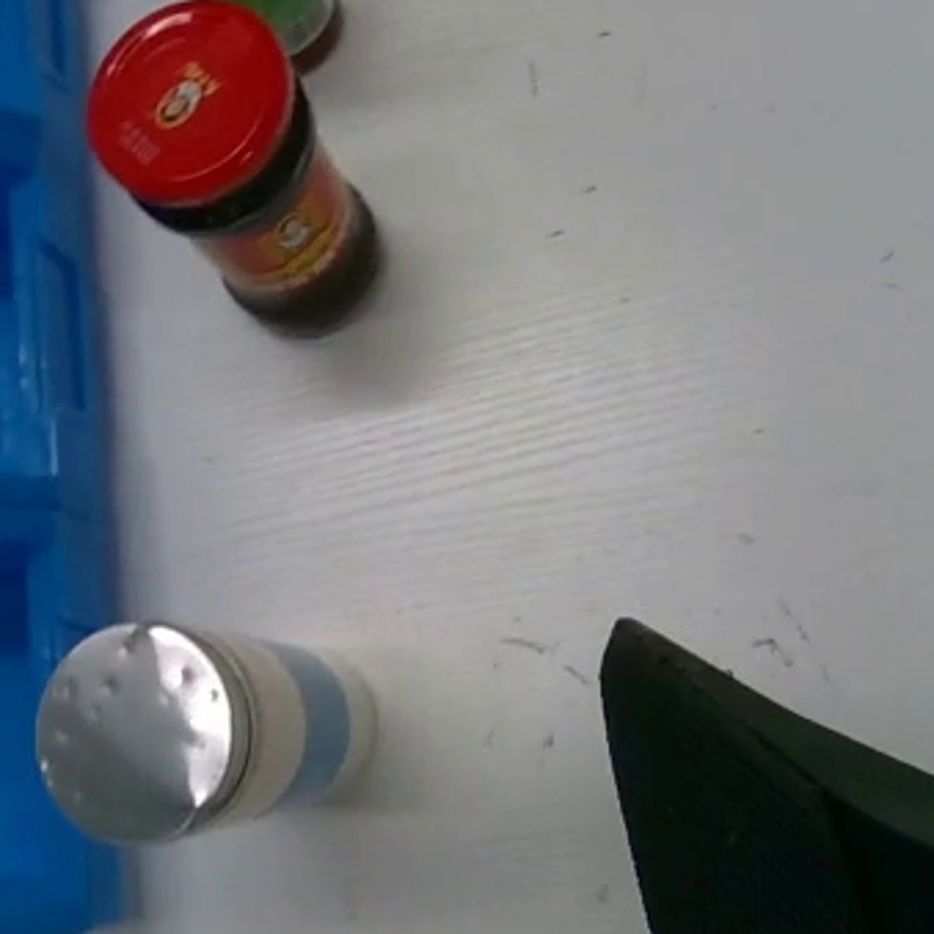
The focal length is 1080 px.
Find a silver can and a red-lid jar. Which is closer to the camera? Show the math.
Silver can: at (172, 731), depth ≈ 28.0 cm
Red-lid jar: at (202, 128), depth ≈ 32.2 cm
Depths: 28.0 < 32.2
Closer to the camera: silver can
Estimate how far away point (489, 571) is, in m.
0.411
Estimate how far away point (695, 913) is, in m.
0.111
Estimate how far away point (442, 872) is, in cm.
39.6
